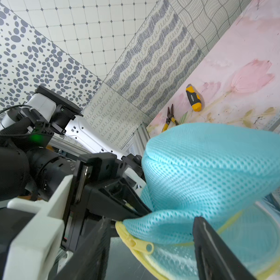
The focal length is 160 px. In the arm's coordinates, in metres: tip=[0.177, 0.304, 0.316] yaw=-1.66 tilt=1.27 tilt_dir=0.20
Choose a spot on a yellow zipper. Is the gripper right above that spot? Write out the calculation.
Yellow zipper: at (141, 244)
Where the gripper would land: (272, 261)
Error right in the image ≈ -0.042 m
Error up in the image ≈ -0.003 m
Image right, in the arm's axes = (cos(yaw), sin(yaw)) = (cos(-1.66), sin(-1.66)) = (-0.089, -0.996)
Image up, in the arm's axes = (-sin(yaw), cos(yaw)) = (0.996, -0.089)
Move = error right × image right + error up × image up = -0.042 × (-0.089, -0.996) + (-0.003) × (0.996, -0.089) = (0.001, 0.042) m
Goal = tip + move = (0.177, 0.304) + (0.001, 0.042) = (0.178, 0.346) m
Length of the move = √(0.001² + 0.042²) = 0.042 m
Lined up (within 0.02 m)? 0.042 ≥ 0.02, so no
